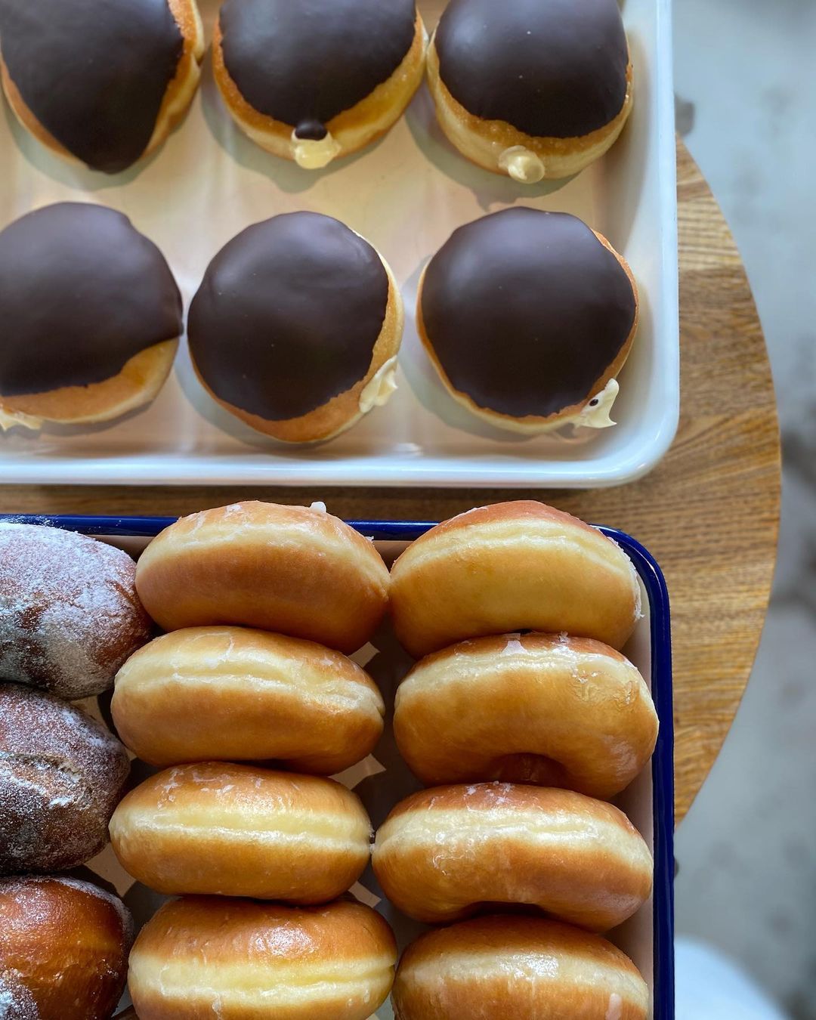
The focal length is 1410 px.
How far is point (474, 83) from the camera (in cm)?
52.7
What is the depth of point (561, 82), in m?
0.521
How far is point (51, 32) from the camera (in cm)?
52.7
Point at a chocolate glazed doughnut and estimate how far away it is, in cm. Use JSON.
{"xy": [298, 326], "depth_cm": 51.0}
